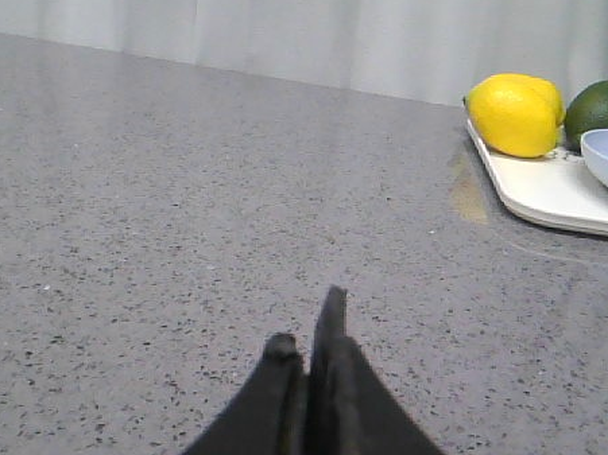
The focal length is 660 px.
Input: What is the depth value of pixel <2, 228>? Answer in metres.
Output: 0.341 metres
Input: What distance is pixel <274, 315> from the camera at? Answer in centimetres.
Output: 29.5 centimetres
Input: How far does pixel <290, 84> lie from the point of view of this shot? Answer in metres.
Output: 0.761 metres
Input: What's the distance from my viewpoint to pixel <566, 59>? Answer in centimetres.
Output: 74.0 centimetres
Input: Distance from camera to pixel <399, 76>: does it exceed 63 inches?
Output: nope
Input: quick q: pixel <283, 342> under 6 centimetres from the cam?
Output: nope
